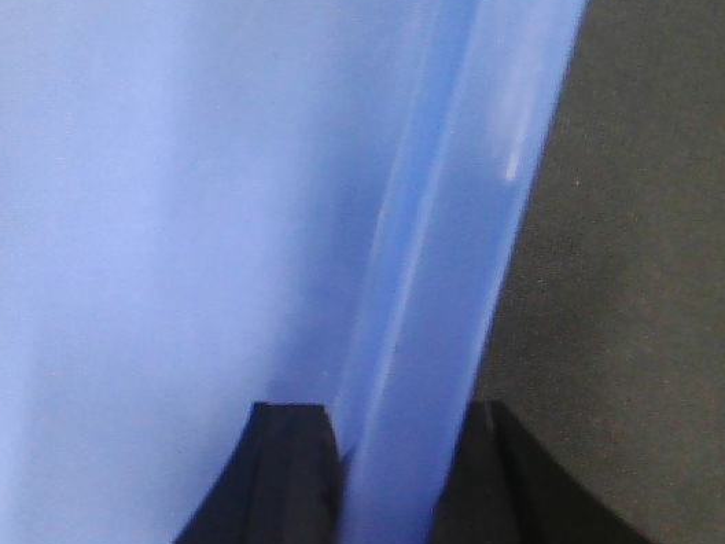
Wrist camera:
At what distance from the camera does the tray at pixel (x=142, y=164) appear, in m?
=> 0.140 metres
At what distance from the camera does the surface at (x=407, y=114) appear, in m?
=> 0.146 metres
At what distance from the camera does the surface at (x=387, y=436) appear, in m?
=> 0.092 metres
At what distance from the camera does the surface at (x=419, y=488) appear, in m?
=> 0.091 metres
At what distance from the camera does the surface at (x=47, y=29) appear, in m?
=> 0.137 metres
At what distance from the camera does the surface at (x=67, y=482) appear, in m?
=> 0.153 metres
